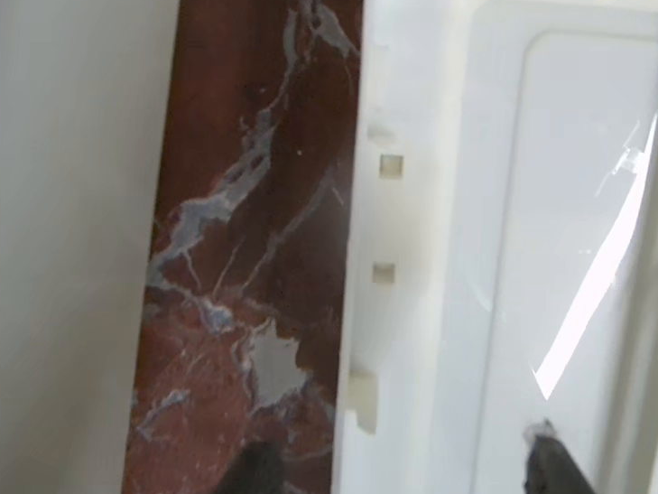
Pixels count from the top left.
Okay, the surface at <269, 243> versus the surface at <568, 61>: which one's closer to the camera? Answer: surface at <568, 61>
For this image, determine the depth of the surface at <228, 152>. Answer in centimeters. Roughly is fine. Leave out the unit. Answer: 13
Would the surface at <486, 96> be more than 20 cm from the camera in this shot? Answer: nope
